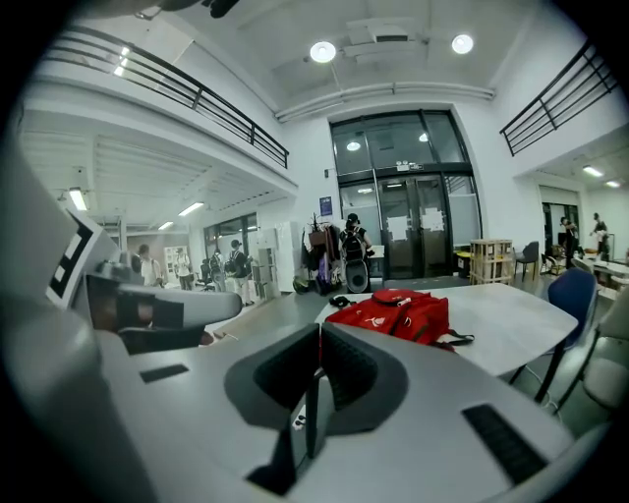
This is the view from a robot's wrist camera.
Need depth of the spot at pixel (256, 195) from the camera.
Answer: 12.7 feet
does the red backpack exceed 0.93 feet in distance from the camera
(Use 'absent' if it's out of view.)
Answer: Yes
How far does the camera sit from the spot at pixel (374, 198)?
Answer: 11.0 feet
